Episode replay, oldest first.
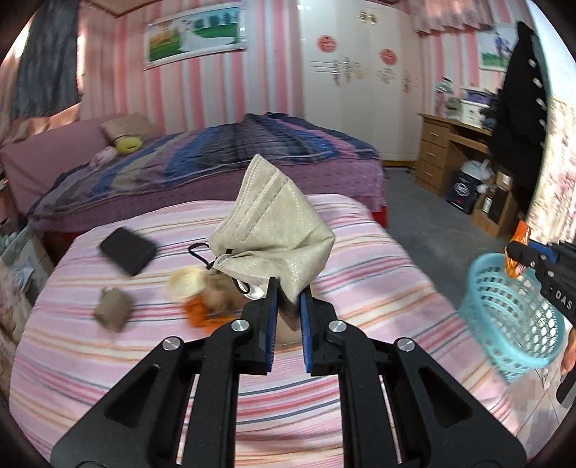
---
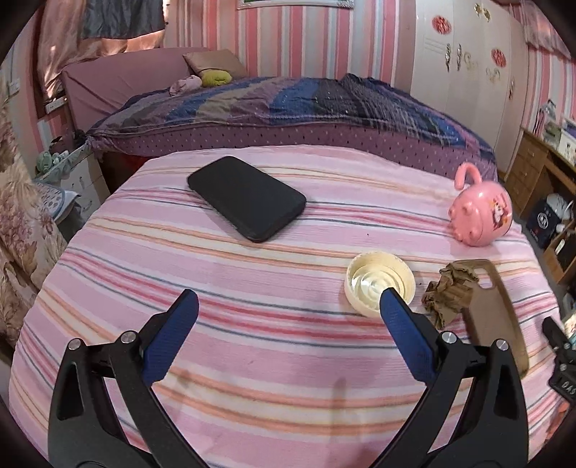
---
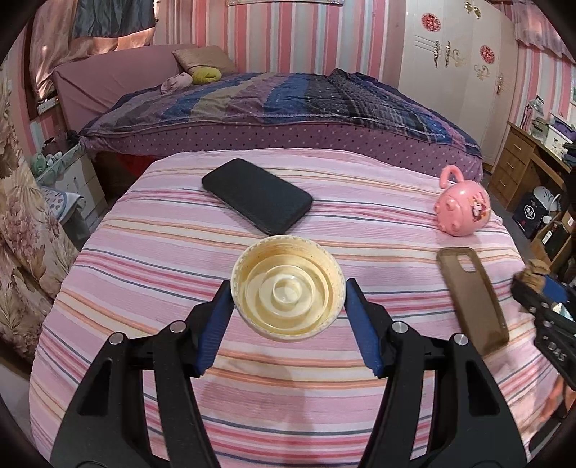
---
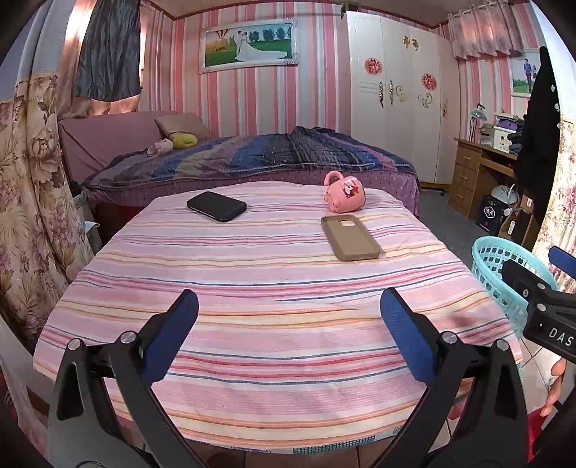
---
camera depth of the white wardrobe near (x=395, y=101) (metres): 2.0
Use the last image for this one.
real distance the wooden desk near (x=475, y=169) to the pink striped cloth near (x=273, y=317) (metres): 2.2
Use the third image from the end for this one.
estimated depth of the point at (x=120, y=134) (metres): 0.8
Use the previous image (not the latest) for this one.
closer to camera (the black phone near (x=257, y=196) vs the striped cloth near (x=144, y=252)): striped cloth
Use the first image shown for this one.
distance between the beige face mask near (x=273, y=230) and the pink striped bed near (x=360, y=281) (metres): 0.2
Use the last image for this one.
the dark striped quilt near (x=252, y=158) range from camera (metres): 1.1
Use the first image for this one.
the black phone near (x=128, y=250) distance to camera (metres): 0.3
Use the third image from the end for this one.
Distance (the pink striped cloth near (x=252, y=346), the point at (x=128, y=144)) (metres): 1.1
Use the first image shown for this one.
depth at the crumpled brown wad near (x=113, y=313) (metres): 0.2
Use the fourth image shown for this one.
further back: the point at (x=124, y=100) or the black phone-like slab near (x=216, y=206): point at (x=124, y=100)
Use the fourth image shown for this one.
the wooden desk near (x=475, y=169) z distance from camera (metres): 1.5
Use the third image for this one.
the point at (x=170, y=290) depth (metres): 0.2
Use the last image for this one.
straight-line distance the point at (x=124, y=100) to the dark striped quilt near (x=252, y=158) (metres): 1.7
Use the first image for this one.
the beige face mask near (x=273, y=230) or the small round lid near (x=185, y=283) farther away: small round lid
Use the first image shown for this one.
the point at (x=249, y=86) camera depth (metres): 2.3
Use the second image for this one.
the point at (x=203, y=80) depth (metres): 1.4
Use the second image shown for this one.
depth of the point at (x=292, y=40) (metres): 1.8
